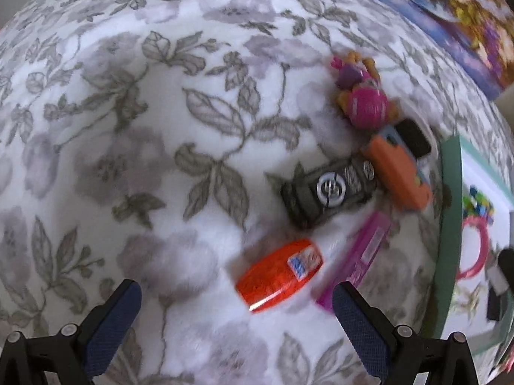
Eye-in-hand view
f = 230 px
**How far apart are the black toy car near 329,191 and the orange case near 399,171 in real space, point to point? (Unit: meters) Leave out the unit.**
0.059

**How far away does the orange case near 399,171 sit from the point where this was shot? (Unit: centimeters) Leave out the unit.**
12.7

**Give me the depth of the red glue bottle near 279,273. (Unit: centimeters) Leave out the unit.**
12.0

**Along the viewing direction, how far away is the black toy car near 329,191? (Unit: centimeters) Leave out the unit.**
12.9

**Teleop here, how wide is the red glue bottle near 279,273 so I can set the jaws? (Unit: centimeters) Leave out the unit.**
2.7

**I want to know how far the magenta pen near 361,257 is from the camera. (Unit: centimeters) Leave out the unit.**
13.5

